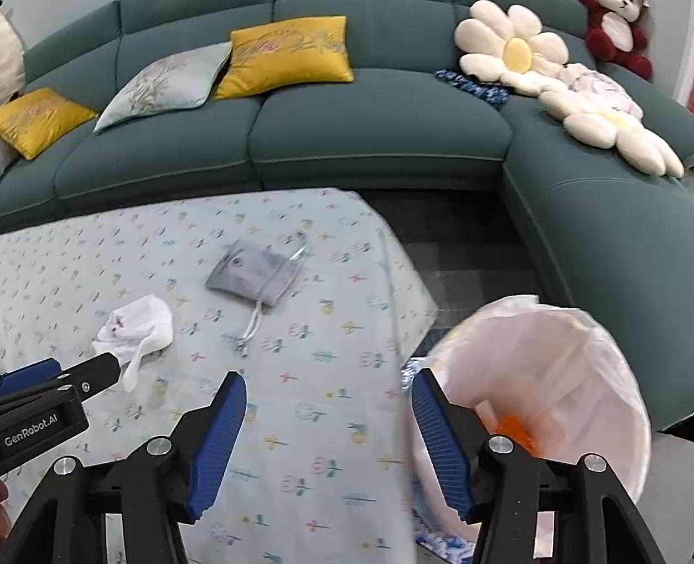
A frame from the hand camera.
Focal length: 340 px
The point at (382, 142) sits 80cm from the camera.
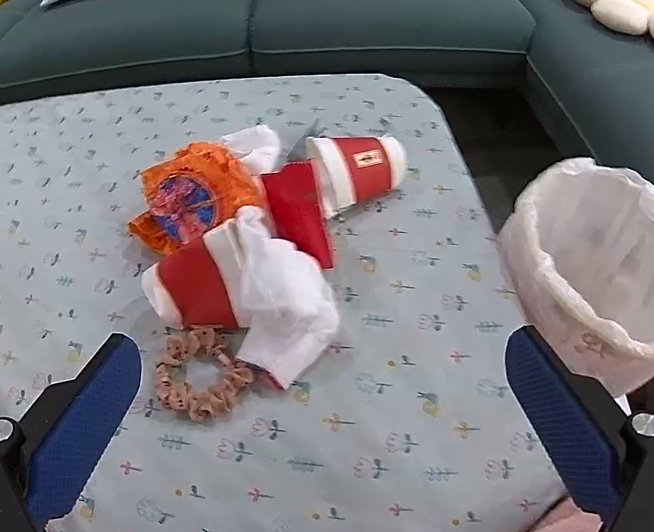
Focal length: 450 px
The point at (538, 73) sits 90cm from the camera.
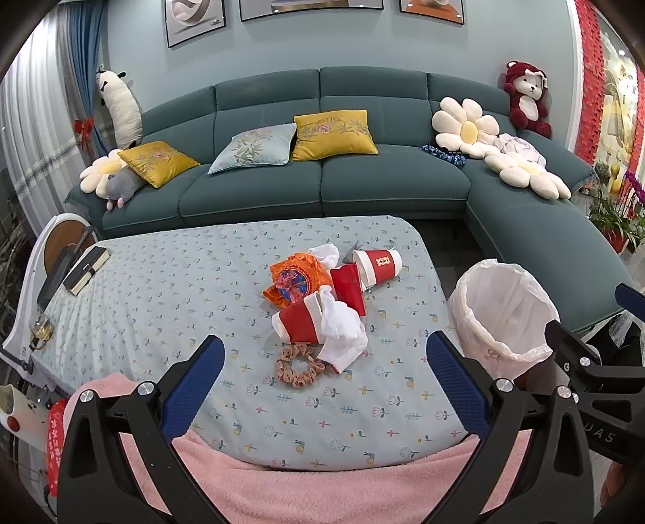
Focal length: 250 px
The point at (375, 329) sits 41cm from the camera.
